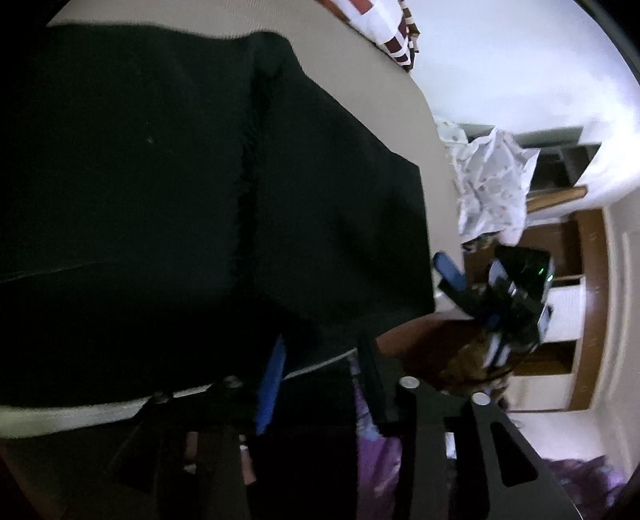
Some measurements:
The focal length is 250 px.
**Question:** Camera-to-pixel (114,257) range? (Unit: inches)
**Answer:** 2.8 inches

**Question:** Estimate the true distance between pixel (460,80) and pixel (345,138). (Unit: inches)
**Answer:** 32.2 inches

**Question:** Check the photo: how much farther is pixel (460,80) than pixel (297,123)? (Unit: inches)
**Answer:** 16.3 inches

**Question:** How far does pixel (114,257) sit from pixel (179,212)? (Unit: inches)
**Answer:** 1.4 inches

